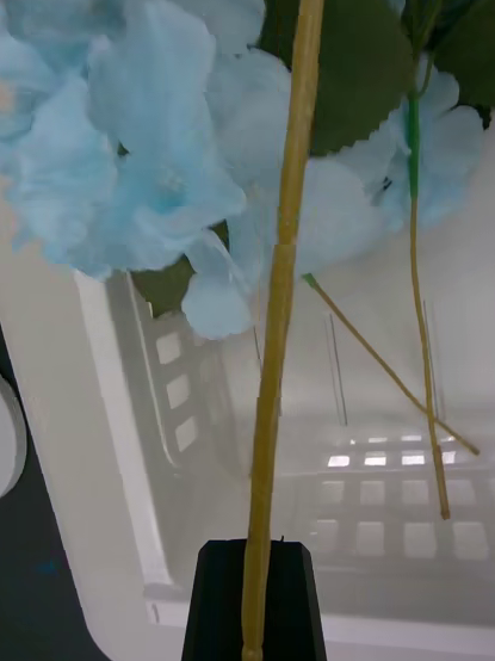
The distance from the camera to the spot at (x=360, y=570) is 227mm.
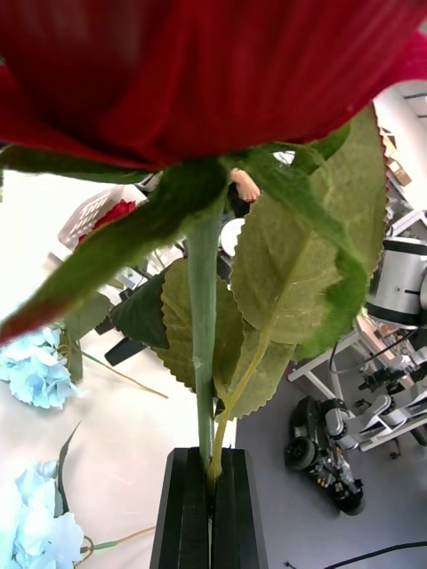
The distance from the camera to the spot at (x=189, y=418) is 637mm.
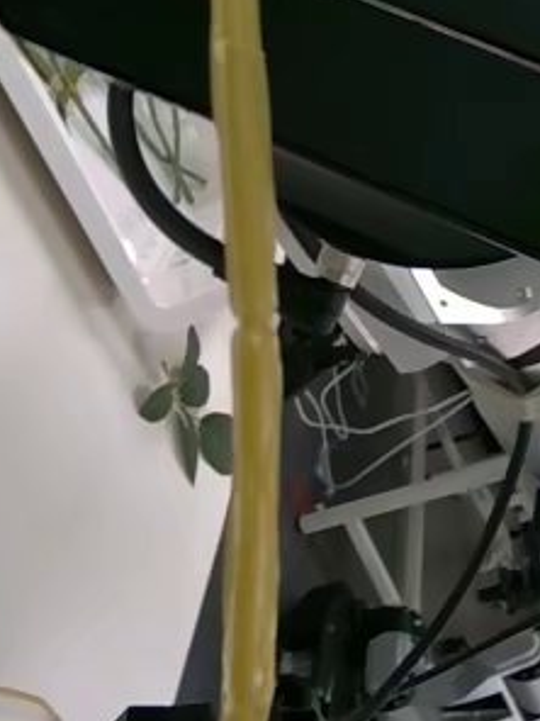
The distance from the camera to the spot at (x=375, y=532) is 3205mm.
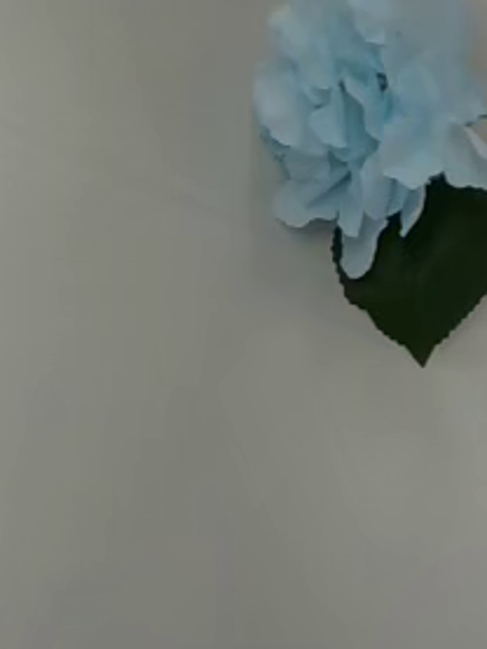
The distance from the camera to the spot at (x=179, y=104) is 449mm.
